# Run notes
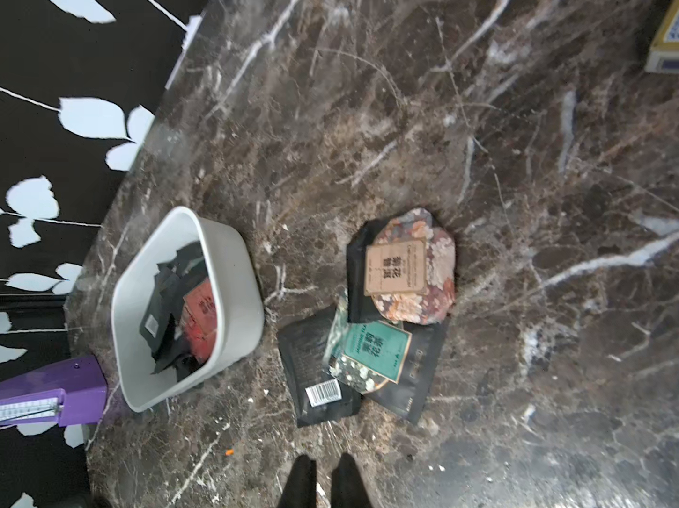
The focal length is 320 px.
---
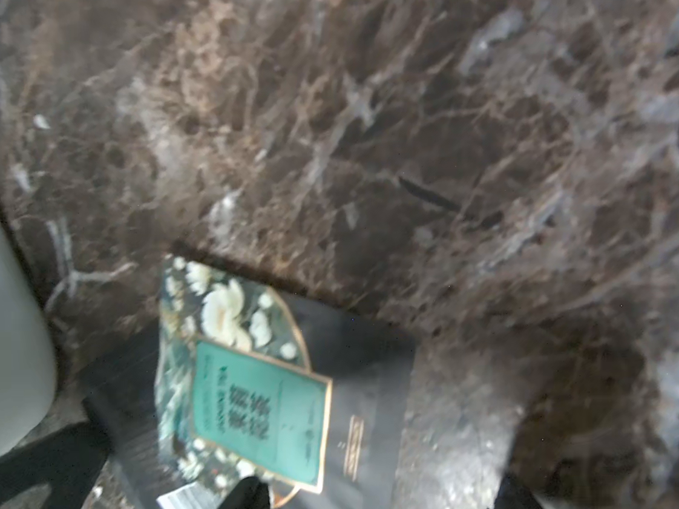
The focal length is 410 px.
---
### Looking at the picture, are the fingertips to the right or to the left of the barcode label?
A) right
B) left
A) right

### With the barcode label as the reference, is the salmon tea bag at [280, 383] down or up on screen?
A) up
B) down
A) up

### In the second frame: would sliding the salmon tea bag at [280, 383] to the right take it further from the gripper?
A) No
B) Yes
A) No

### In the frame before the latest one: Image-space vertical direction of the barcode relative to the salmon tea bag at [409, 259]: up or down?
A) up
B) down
B) down

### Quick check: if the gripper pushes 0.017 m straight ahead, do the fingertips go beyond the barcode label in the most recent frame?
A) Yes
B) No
B) No

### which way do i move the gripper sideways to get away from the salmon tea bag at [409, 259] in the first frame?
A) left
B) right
A) left

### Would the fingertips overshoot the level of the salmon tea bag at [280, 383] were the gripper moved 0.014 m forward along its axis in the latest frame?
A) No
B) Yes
A) No

